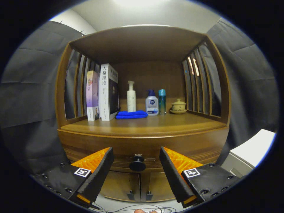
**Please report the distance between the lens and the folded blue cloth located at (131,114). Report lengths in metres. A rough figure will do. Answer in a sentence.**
The camera's distance to the folded blue cloth located at (131,114) comes out to 0.41 m.

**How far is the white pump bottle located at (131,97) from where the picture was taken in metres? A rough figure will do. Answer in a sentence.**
In this image, the depth of the white pump bottle located at (131,97) is roughly 0.47 m.

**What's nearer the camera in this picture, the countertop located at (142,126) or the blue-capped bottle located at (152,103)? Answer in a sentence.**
Of the countertop located at (142,126) and the blue-capped bottle located at (152,103), the shallower in depth is the countertop.

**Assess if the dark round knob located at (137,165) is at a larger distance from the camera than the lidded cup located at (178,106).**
no

